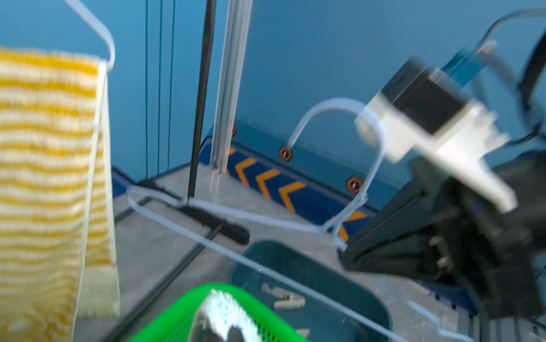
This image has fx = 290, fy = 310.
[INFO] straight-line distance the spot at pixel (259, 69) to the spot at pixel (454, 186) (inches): 26
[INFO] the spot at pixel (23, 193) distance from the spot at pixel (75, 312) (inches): 6
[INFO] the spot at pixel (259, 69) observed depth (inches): 32
